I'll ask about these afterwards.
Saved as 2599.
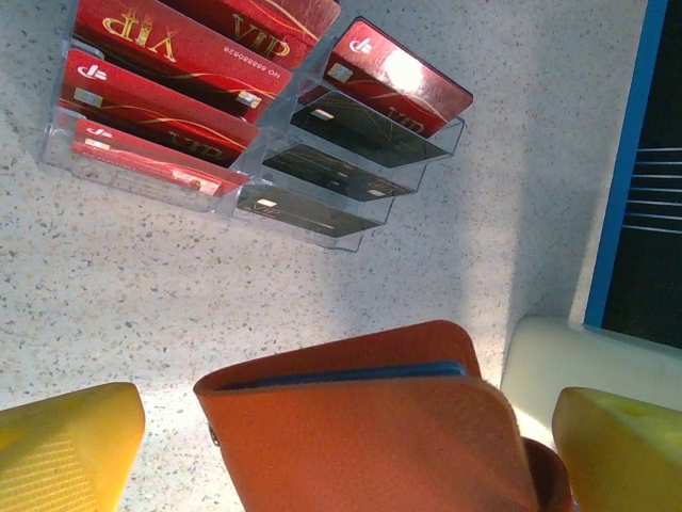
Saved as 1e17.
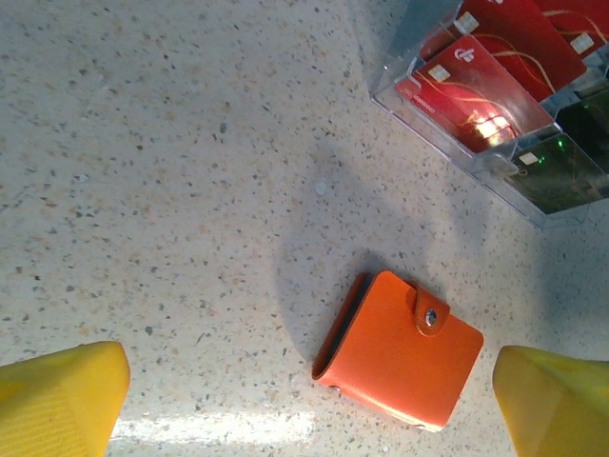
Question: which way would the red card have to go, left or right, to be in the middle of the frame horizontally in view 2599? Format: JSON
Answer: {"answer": "right"}

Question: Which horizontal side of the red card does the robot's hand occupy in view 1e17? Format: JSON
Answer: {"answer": "left"}

